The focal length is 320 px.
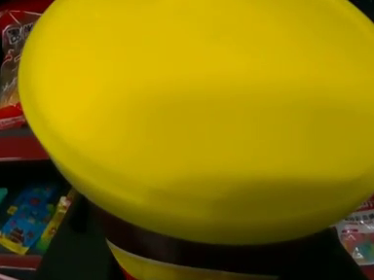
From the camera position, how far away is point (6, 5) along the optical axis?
0.562 meters

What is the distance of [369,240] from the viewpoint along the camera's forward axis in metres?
0.683

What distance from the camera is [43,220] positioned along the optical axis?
2.748 ft

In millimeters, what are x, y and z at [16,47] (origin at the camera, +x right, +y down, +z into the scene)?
(-303, -166, 540)

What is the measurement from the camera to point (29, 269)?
769 millimetres

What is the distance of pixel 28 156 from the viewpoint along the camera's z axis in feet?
1.600

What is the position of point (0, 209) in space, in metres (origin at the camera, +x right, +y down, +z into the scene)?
(-0.576, 0.216, 0.921)

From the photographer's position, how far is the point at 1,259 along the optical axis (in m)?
0.799

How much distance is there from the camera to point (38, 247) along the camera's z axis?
785 mm

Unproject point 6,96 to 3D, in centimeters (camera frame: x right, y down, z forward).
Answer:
(-30.5, -7.4, 51.1)

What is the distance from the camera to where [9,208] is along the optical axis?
88.8 centimetres

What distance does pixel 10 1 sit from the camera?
56.5 centimetres
